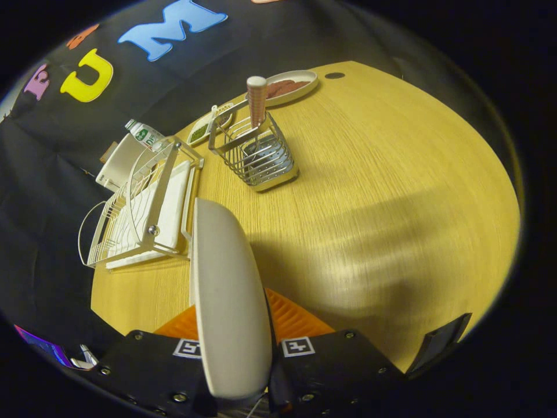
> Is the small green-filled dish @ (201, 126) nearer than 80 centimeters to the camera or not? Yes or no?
Yes.
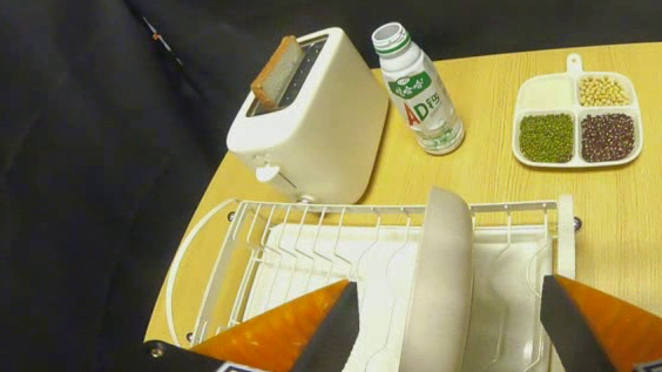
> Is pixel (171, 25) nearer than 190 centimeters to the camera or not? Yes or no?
Yes.
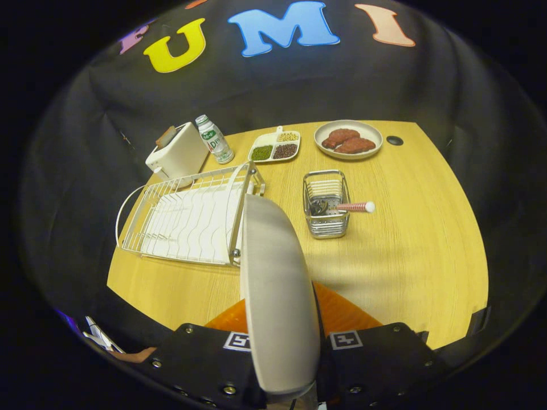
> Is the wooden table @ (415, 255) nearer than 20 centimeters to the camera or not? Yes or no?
No.
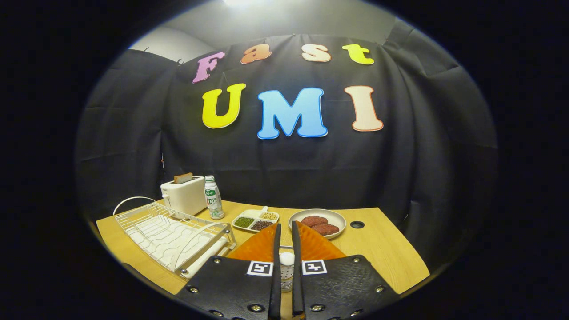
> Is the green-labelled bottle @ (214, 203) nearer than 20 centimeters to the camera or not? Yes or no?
No.
